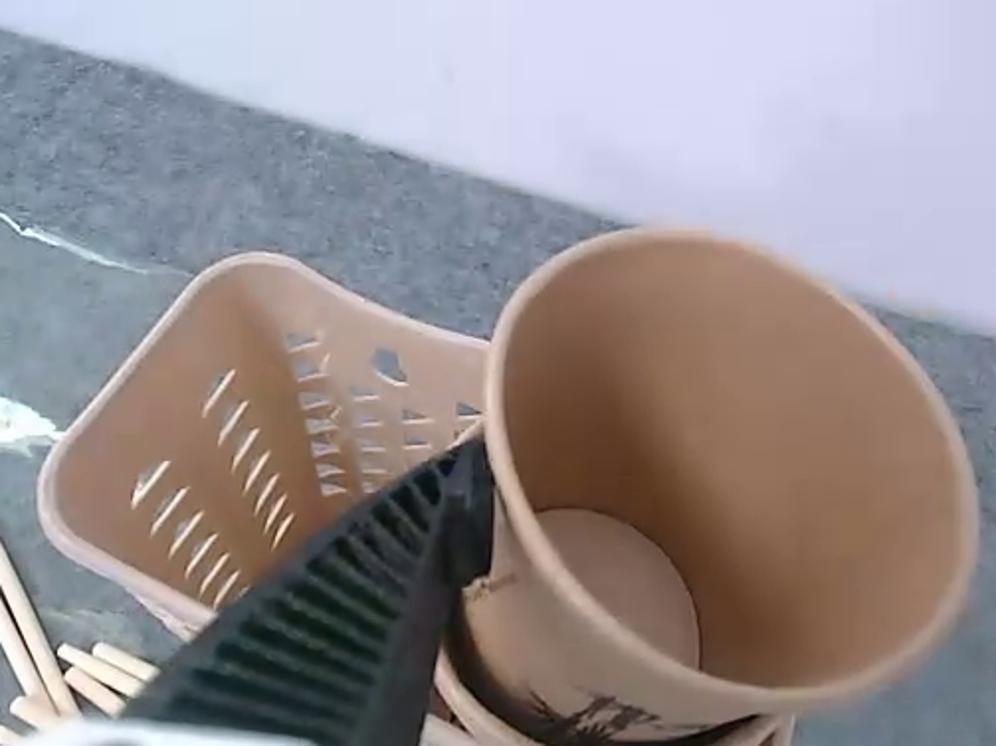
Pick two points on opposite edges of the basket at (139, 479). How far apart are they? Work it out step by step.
Actual size ~ 8.3 cm
Edges: (60, 551), (392, 311)
Size in the image = sqrt((392 - 60)**2 + (551 - 311)**2) = 410 px
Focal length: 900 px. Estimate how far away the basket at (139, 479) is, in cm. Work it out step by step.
Depth = focal length * actual size / size in the image = 900 * 8.3 / 410 = 18.2 cm
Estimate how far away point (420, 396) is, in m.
0.232
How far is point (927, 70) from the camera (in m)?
0.319
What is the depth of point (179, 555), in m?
0.222
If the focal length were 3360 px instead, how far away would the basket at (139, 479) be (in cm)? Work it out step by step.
Depth = focal length * actual size / size in the image = 3360 * 8.3 / 410 = 68.0 cm
